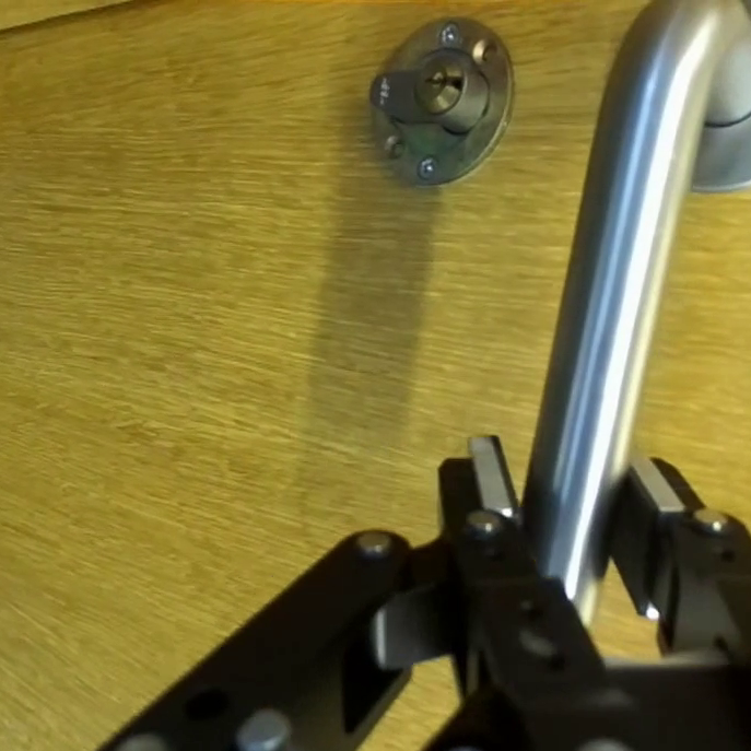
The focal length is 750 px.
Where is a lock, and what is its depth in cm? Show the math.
Pixel: (444, 83)
Endpoints: (385, 160), (502, 42)
Span in the image = sqrt((502 - 385)^2 + (160 - 42)^2) = 166 px
Real span: about 4.8 cm
Distance from the camera = focal length * real span / span in the image = 750 * 4.8 / 166 = 21.7 cm
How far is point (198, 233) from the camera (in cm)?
29.0
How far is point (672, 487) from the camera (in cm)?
14.2
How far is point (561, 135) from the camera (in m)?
0.21
